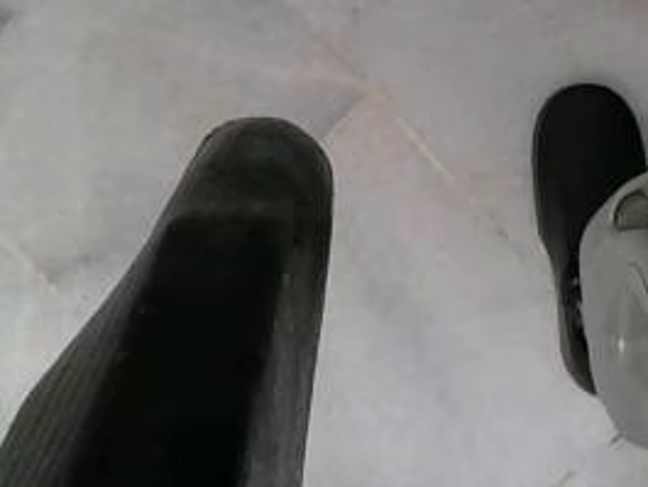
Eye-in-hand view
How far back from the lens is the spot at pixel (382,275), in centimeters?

65.7 cm

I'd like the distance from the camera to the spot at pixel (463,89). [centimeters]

62.5 cm

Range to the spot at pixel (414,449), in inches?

26.6 in

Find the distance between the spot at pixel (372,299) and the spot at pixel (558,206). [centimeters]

13.9 cm

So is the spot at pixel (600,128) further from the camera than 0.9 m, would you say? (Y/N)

N

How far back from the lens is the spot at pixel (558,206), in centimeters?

59.7 cm

